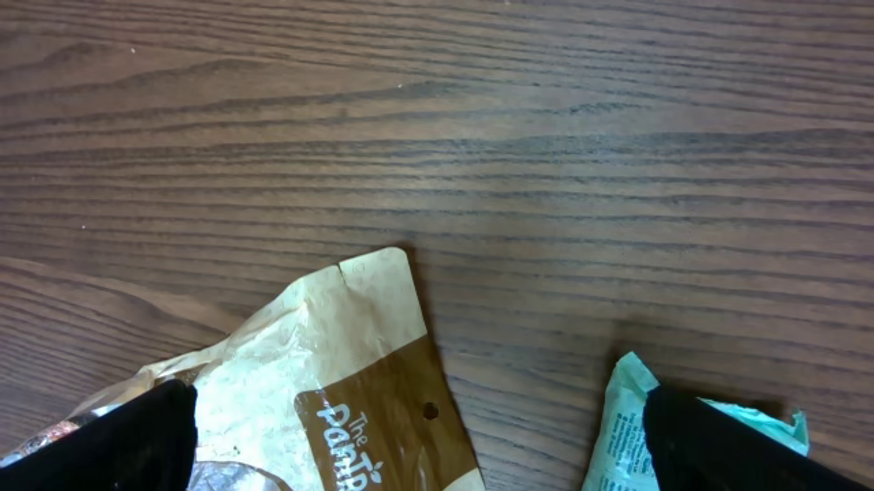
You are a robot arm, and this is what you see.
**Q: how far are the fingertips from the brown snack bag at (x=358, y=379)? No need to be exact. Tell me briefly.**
About 4 in.

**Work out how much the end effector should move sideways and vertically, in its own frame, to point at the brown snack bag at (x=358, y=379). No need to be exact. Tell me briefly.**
Go 1 in left and 2 in down.

